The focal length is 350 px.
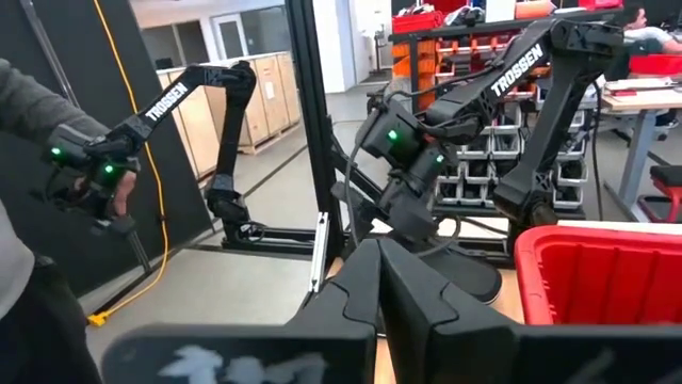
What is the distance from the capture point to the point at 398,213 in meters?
0.470

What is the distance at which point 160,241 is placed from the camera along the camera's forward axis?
7.759ft

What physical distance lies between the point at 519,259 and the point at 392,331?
11.80 inches

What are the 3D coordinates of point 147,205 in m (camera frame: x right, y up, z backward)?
(-1.295, -0.078, -2.265)

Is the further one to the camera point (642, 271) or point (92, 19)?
point (92, 19)

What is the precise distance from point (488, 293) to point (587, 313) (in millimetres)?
173

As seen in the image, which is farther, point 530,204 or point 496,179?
point 496,179

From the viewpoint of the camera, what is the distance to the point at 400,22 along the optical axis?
226.9 centimetres

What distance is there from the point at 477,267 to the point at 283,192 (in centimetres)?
249.8

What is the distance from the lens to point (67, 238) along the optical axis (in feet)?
6.334

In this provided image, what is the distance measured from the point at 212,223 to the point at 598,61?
267.4cm

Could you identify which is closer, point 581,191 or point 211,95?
point 581,191

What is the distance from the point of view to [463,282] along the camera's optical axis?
56.4 cm

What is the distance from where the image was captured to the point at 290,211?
8.747 feet

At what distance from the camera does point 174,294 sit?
200.8cm

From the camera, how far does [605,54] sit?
1.626 feet

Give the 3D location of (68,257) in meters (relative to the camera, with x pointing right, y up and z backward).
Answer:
(-1.572, -0.367, -1.947)
